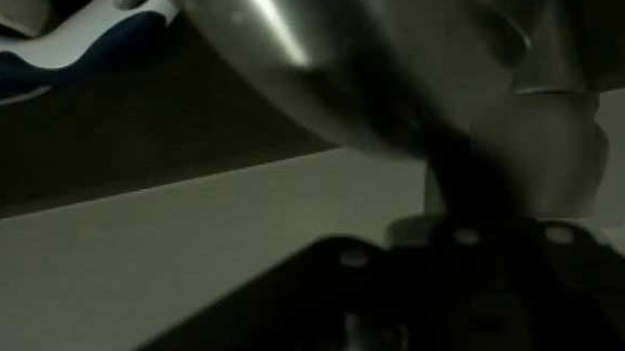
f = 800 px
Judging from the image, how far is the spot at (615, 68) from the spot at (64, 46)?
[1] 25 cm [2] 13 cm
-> [1] 25 cm
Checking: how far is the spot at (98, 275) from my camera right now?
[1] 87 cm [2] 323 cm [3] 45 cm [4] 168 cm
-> [3] 45 cm
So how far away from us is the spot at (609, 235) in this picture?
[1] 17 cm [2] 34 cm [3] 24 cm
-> [2] 34 cm
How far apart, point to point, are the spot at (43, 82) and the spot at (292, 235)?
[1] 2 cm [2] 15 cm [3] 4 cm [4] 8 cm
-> [2] 15 cm
